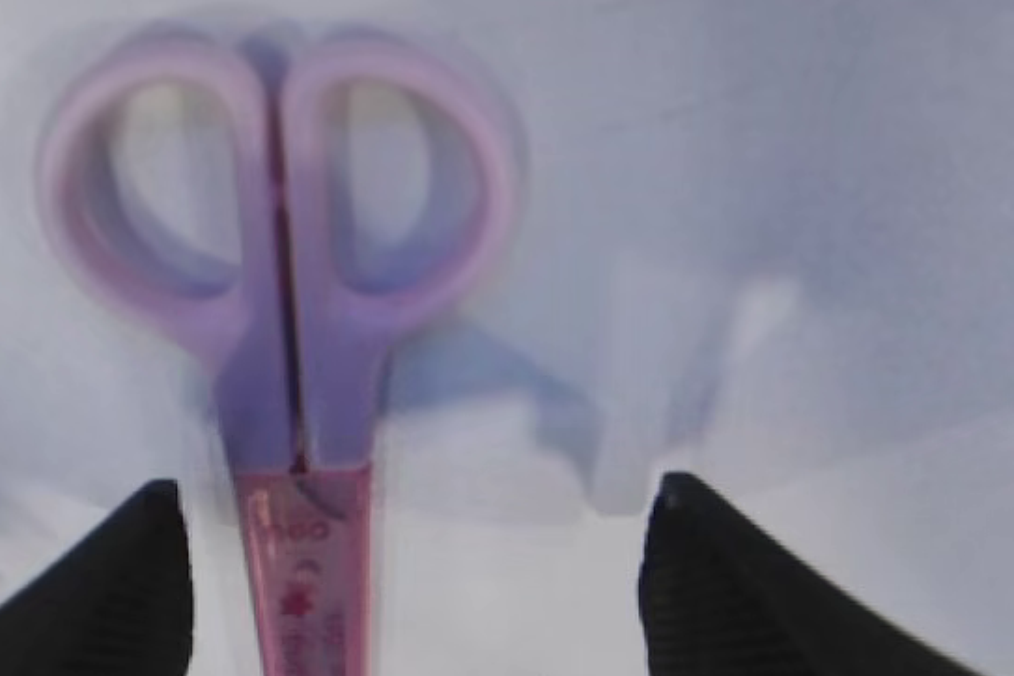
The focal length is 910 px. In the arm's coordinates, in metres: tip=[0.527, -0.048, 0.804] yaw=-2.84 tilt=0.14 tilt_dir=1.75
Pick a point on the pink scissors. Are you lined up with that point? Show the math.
Pink scissors: at (290, 383)
Going straight down, the gripper lands at: (411, 463)
Gap right in the picture: about -0.016 m
Gap up in the picture: about 0.017 m
Picture right, in the arm's axes = (cos(yaw), sin(yaw)) = (cos(-2.84), sin(-2.84)) = (-0.955, -0.297)
Picture up, in the arm's axes = (-sin(yaw), cos(yaw)) = (0.297, -0.955)
Move = gap right * picture right + gap up * picture up = -0.016 * (-0.955, -0.297) + 0.017 * (0.297, -0.955) = (0.020, -0.011) m
New position = tip + move = (0.527, -0.048) + (0.020, -0.011) = (0.547, -0.059) m
Distance to move = sqrt(0.020^2 + (-0.011)^2) = 0.023 m
Lined up (within 0.02 m)? 0.023 >= 0.02, so no
